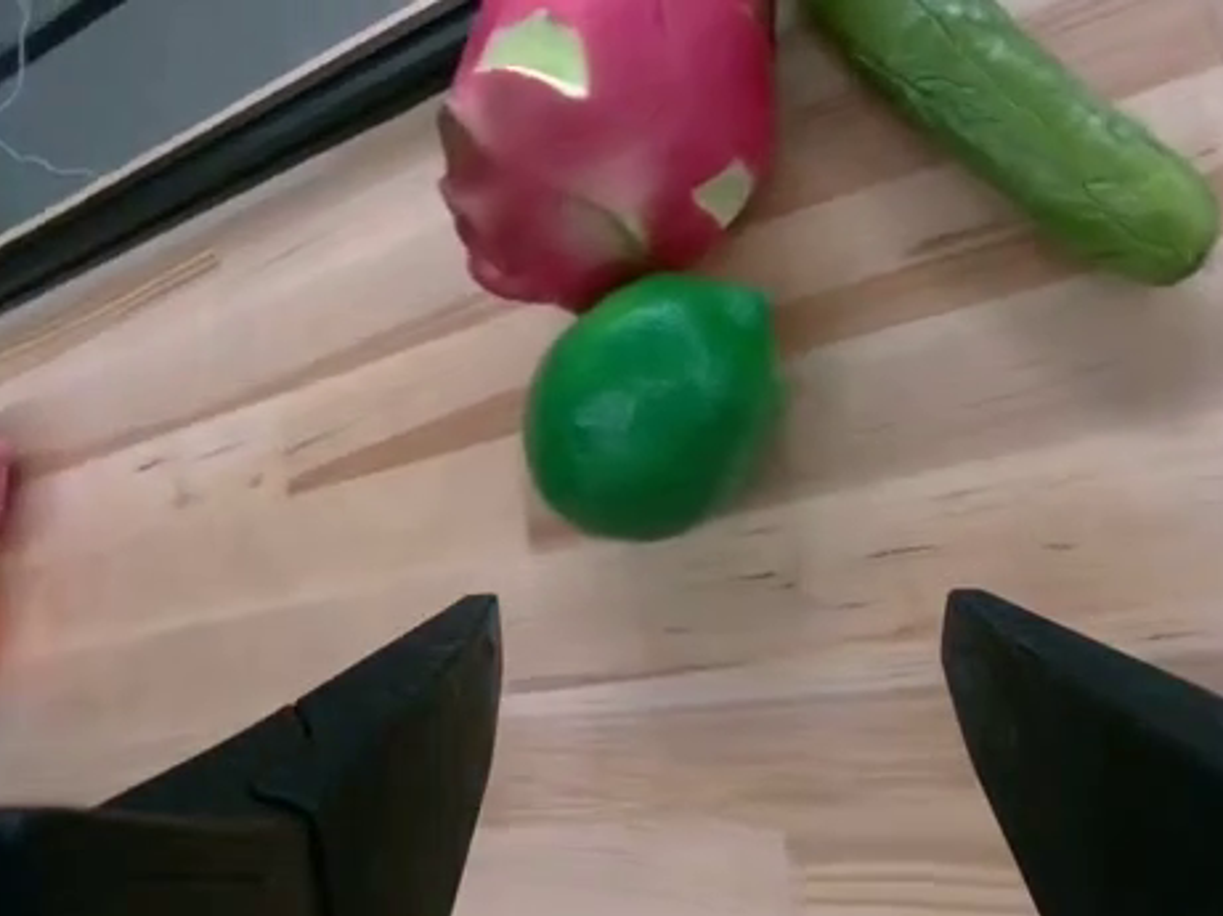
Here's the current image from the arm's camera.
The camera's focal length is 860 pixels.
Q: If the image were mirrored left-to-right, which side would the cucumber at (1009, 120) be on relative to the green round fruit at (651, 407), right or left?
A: Left.
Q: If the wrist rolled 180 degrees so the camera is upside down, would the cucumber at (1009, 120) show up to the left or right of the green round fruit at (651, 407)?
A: Left.
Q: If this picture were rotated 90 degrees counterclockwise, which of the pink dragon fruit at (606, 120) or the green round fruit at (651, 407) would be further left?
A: The pink dragon fruit.
